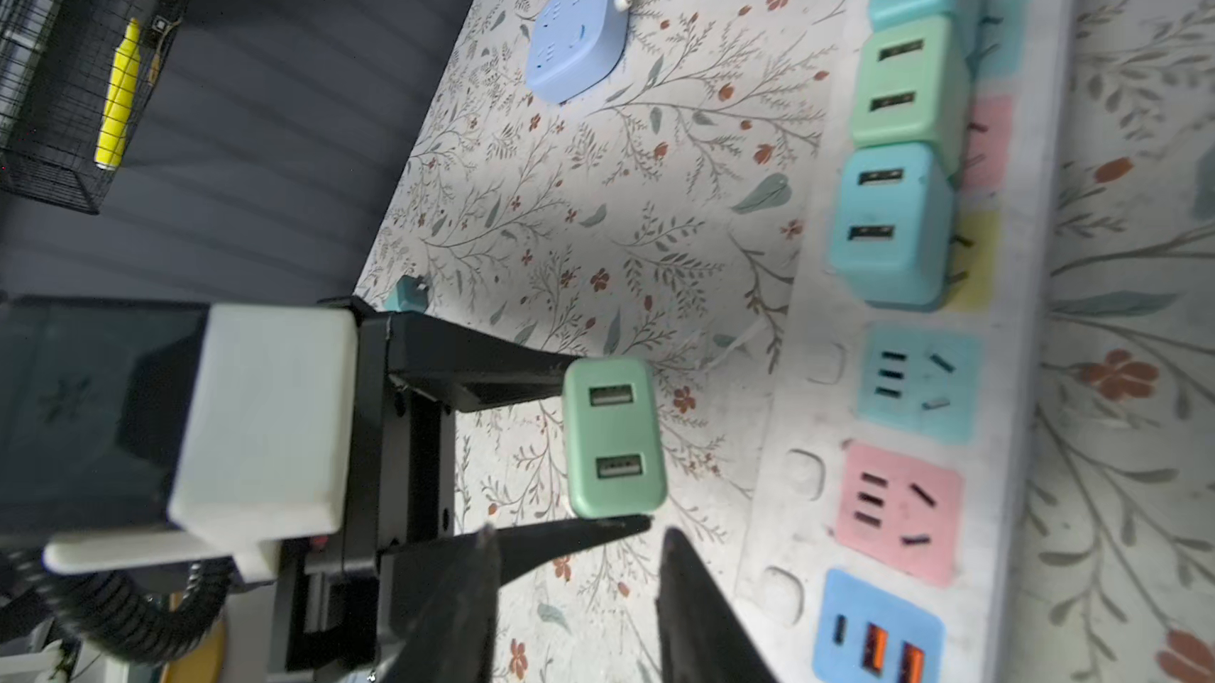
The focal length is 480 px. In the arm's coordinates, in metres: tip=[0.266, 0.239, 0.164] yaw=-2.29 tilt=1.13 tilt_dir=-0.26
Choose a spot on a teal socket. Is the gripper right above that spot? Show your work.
Teal socket: pixel (614, 456)
Spot straight below the gripper: (804, 547)
Gap right in the picture ≈ -0.011 m
Gap up in the picture ≈ 0.021 m
Picture right, in the arm's axes = (cos(yaw), sin(yaw)) = (cos(-2.29), sin(-2.29)) = (-0.659, -0.752)
Picture up, in the arm's axes = (-sin(yaw), cos(yaw)) = (0.752, -0.659)
Move = gap right × picture right + gap up × picture up = -0.011 × (-0.659, -0.752) + 0.021 × (0.752, -0.659) = (0.023, -0.006) m
Target = tip + move = (0.266, 0.239) + (0.023, -0.006) = (0.289, 0.233) m
Length of the move = √(0.023² + (-0.006)²) = 0.024 m
Lined up (within 0.02 m)? 0.024 ≥ 0.02, so no
